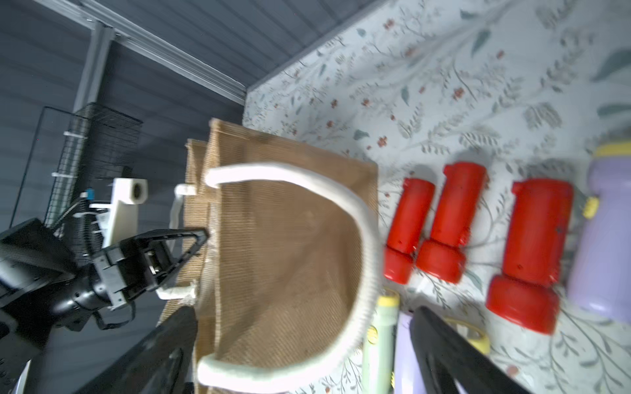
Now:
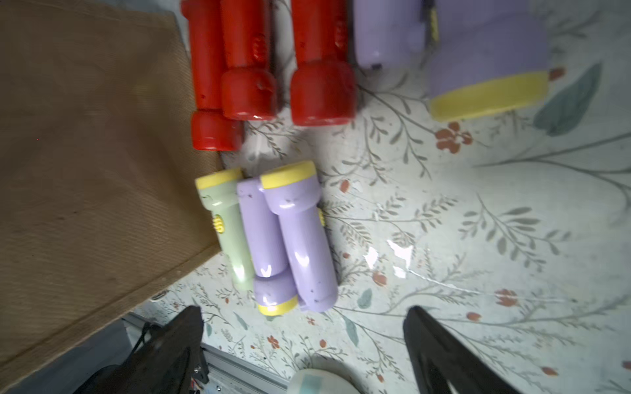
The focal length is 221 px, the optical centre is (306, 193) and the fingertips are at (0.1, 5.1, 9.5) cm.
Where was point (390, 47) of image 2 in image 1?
[616, 312]
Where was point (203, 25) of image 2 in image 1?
[414, 197]
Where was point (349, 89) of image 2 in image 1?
[552, 312]
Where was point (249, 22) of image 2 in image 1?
[462, 219]
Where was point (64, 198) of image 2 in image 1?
[309, 287]
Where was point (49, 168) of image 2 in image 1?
[310, 265]
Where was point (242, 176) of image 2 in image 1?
[400, 303]
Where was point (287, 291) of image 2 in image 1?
out of view
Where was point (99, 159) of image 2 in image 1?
[326, 262]
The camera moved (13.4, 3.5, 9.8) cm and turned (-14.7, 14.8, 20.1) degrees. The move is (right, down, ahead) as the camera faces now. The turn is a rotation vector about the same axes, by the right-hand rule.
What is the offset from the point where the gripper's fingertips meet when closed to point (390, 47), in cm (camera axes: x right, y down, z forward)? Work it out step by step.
Match in image 1: (616, 312)
Lens distortion: small, but non-square pixels can throw off triangulation
Estimated depth ~ 12.2 cm
Right of the camera ~ 4.6 cm
Down from the camera ~ -7.6 cm
Offset = (right, down, depth) - fingertips = (4.6, -7.6, 12.2) - (0.1, 5.1, 9.5) = (4.5, -12.7, 2.7) cm
Would closing now pinch that exact spot? no
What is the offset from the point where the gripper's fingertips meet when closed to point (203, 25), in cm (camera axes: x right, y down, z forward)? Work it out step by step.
Match in image 1: (414, 197)
Lens distortion: small
Without the rotation = (414, 197) rotated by (14.7, -14.8, -20.1) degrees = (339, 115)
Shift in x = 339 - 203 = 136 px
Pixels from centre = 339 - 306 = 33 px
Depth = (focal length * move right - pixels from centre * move ahead) / shift = (221 * 13.4 - 33 * 9.8) / 136 = (2961.4 - 323.4) / 136 = 2638 / 136 = 19.4 cm
Right of the camera ~ -9.1 cm
Down from the camera ~ -13.8 cm
Offset = (right, down, depth) - fingertips = (-9.1, -13.8, 19.4) - (0.1, 5.1, 9.5) = (-9.2, -18.9, 9.9) cm
Would closing now pinch that exact spot? no
